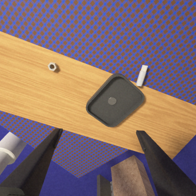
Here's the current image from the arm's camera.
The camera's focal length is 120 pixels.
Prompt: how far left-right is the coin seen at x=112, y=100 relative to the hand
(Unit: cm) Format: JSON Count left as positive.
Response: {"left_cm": -3.7}

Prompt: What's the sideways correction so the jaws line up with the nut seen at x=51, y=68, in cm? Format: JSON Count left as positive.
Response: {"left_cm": 12.6}

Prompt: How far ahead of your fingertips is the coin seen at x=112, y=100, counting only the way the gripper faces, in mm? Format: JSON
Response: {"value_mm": 204}

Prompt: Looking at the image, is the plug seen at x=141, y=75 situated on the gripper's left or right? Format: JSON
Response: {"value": "right"}

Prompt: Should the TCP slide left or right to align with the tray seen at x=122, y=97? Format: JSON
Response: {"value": "right"}

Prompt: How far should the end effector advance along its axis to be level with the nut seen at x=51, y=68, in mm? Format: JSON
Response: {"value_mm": 200}

